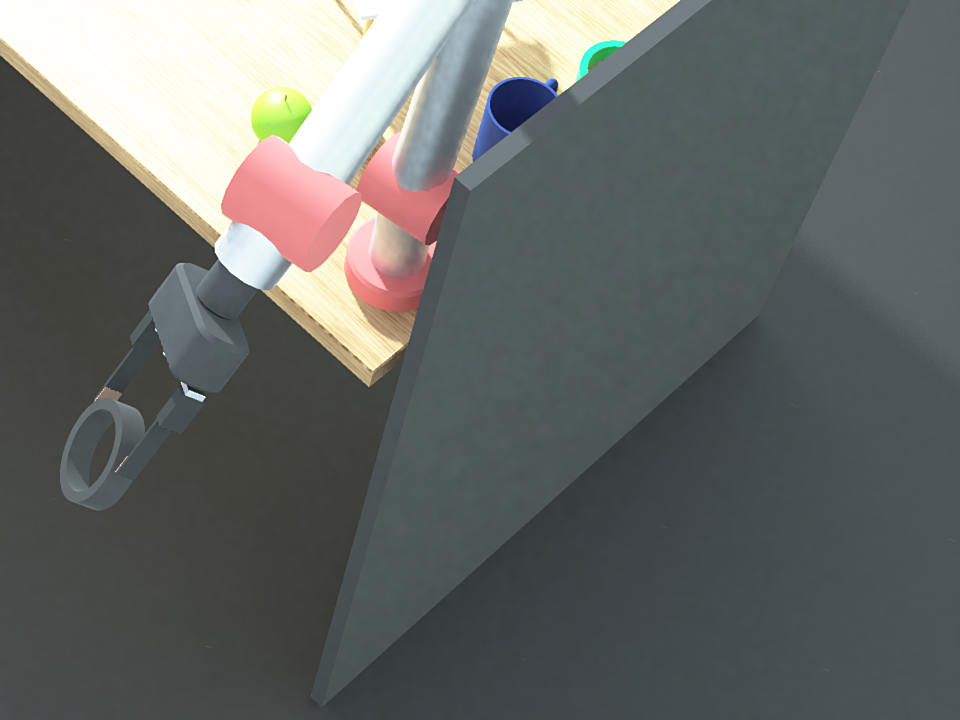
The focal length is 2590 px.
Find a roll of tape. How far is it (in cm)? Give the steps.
Pixel: (86, 446)
Edge pixels: (84, 505), (119, 402)
Apparent size = sqrt((119 - 84)^2 + (505 - 402)^2) = 109 px
True size ≈ 9.4 cm
Depth = focal length * true size / apparent size = 2590 * 9.4 / 109 = 223.4 cm
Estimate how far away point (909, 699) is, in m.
3.421
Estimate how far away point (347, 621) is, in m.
3.068
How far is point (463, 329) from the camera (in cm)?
261.1
